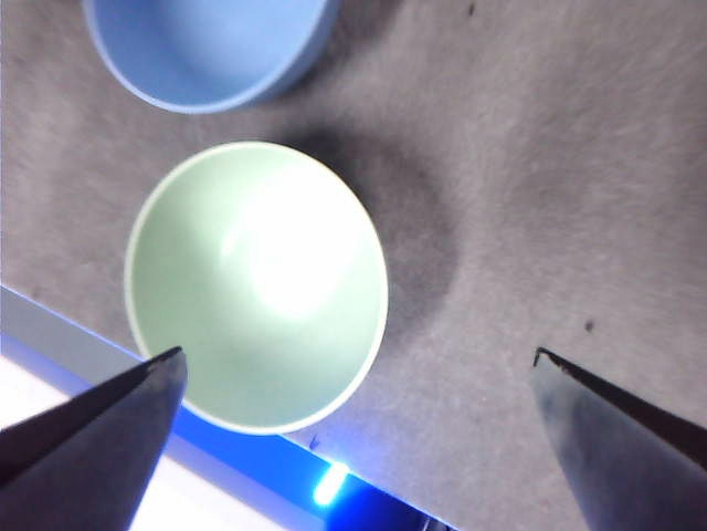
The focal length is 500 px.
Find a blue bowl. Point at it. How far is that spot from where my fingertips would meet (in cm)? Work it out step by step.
Where the fingertips would meet: at (361, 360), depth ≈ 13.4 cm
Blue bowl: at (204, 50), depth ≈ 28.7 cm
Ahead = object depth - fingertip depth = 28.7 - 13.4 = 15.3 cm
Right of the fingertips ≈ -9.0 cm
Down from the fingertips ≈ -14.8 cm
Straight-line distance = √(ahead² + right² + down²) = √(15.3² + (-9.0)² + (-14.8)²) = 23.1 cm
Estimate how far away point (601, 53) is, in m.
0.231
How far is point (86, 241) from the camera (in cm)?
33.1
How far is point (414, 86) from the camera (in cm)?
25.8
